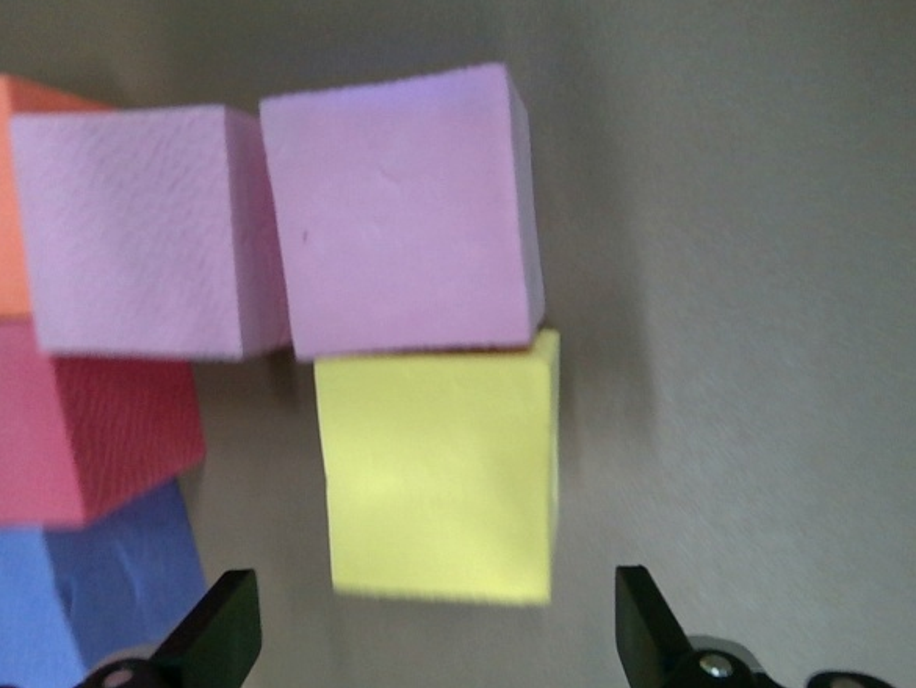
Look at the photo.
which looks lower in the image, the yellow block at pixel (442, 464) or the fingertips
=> The fingertips are lower in the image.
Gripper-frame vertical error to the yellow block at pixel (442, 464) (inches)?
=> 1.4 in up in the tool frame.
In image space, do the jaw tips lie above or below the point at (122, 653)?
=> The jaw tips appear above the point at (122, 653) in the camera image.
